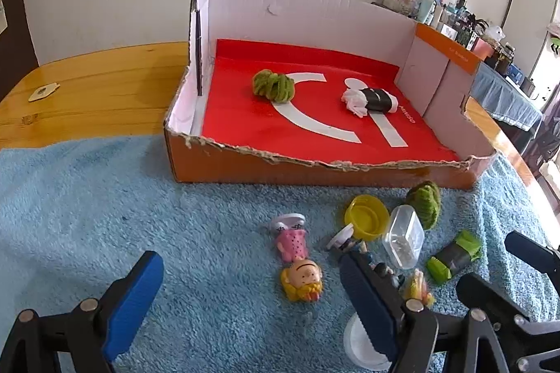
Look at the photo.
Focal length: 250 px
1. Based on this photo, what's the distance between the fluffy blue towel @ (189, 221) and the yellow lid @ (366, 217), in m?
0.114m
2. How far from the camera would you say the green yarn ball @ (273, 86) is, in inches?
8.6in
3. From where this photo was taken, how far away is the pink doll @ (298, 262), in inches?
4.8in
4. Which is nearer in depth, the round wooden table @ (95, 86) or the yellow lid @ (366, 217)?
the yellow lid
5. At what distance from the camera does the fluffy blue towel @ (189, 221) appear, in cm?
14.8cm
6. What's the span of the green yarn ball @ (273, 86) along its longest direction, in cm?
4.2cm
